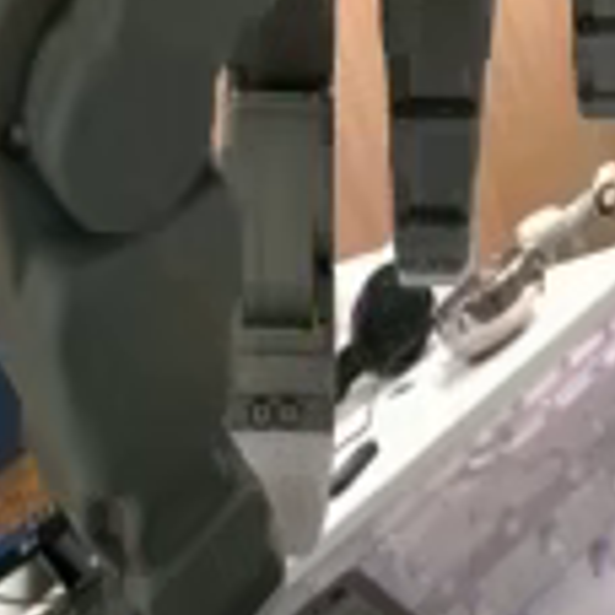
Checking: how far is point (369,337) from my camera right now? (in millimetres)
Depth: 905 millimetres.
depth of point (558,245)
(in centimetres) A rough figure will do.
Depth: 261 centimetres.
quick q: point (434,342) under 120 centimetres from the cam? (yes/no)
Yes
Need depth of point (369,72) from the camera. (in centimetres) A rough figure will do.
It's about 262 centimetres away.
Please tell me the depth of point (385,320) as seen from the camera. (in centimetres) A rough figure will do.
About 90 centimetres from the camera.
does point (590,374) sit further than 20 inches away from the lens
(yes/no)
No
